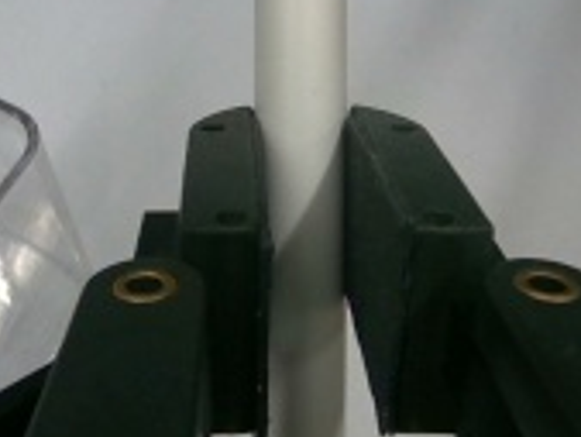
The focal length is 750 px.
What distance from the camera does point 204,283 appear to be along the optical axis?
7.6cm

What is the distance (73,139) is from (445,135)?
0.119m

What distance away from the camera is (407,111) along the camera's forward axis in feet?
0.810

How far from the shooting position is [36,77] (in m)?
0.243

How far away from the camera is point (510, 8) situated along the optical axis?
26.7cm

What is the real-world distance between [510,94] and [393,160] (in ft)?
0.590

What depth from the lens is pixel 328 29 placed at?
0.093 m

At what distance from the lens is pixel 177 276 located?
0.072 meters

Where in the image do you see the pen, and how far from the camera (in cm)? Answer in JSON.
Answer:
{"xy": [300, 53], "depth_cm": 9.2}

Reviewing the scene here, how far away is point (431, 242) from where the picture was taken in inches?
2.94

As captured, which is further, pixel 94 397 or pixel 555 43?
pixel 555 43

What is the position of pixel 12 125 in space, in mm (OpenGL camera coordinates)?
(-54, 18, -140)

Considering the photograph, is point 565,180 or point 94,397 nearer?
point 94,397

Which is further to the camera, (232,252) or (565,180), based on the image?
(565,180)

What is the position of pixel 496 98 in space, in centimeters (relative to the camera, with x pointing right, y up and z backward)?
(6.8, 4.0, -25.1)

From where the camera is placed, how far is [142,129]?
0.238m

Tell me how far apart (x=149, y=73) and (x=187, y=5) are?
0.103ft
